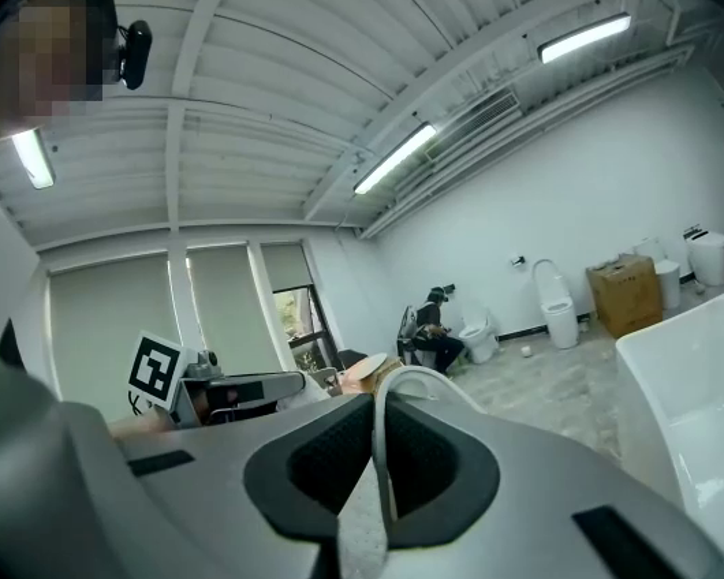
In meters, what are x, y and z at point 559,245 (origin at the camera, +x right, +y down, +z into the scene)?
(2.650, -0.616, 2.076)

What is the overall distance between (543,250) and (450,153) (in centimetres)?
188.0

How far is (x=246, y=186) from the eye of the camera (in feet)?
7.516

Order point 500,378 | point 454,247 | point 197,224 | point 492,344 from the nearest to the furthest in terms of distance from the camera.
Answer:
point 500,378
point 197,224
point 492,344
point 454,247

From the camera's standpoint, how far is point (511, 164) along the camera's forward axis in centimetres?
233.2

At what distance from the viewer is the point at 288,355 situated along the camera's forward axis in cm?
266.7

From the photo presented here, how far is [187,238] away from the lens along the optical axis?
230.7cm

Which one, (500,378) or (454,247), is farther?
(454,247)

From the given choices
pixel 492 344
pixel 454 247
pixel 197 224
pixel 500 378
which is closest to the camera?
pixel 500 378

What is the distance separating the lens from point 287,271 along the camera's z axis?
3232 mm

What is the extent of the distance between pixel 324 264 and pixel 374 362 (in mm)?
2168

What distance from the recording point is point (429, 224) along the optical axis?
11.409ft

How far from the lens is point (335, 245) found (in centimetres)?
381.7

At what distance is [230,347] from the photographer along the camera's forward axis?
2.347 m

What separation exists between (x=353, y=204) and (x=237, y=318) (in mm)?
2631

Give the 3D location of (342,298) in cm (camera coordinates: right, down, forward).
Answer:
(-34.2, 15.2, 353.7)

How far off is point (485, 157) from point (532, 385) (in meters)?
3.112

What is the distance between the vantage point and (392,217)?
364.0 cm

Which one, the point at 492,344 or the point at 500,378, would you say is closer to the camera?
the point at 500,378

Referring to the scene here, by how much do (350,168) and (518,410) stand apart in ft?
9.932

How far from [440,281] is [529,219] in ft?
5.743

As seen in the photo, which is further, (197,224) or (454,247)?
(454,247)

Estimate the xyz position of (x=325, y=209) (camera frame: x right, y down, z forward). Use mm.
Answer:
(-633, -1382, 3432)
